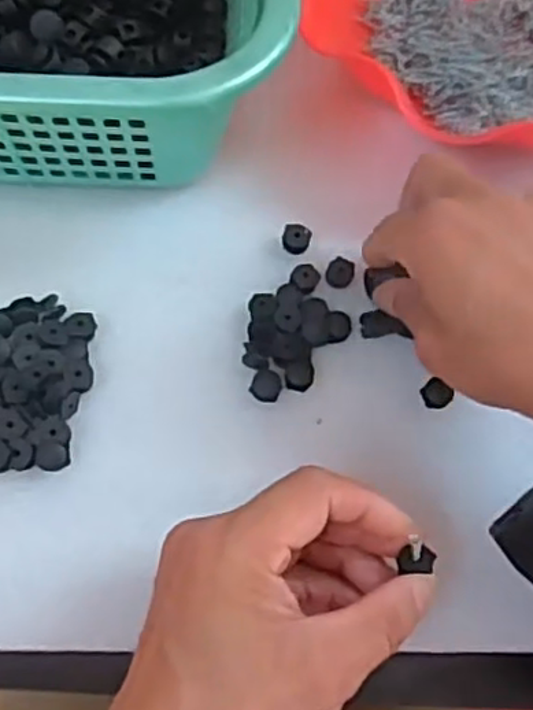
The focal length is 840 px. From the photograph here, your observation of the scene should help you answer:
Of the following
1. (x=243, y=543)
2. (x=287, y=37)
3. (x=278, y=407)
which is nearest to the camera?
(x=243, y=543)

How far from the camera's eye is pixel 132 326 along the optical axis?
1.268 feet

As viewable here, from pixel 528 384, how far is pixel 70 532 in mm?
193

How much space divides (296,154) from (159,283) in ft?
0.352

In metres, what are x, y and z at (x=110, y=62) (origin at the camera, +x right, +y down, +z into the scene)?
(-0.077, -0.145, 0.414)

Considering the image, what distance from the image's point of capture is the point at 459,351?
1.015 feet

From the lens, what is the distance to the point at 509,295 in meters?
0.294

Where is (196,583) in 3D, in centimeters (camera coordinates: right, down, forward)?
(-2.2, 7.3, 27.2)

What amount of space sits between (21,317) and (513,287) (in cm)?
21.3

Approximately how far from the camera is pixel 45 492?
357 millimetres

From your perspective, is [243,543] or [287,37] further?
[287,37]

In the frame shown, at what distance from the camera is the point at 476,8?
1.544 feet

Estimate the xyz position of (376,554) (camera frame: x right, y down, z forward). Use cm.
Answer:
(4.2, 7.6, 32.3)

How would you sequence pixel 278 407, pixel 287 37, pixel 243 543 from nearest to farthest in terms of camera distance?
pixel 243 543 → pixel 287 37 → pixel 278 407

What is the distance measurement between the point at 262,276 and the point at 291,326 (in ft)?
0.097

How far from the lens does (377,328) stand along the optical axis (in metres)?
0.392

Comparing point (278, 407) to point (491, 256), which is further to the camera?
point (278, 407)

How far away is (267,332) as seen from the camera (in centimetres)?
38.4

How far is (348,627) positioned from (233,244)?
0.193 m

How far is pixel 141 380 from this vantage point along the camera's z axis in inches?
14.83

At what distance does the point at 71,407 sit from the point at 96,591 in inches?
3.06

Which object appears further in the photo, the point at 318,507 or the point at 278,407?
the point at 278,407

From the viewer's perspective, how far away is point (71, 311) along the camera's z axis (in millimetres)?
386
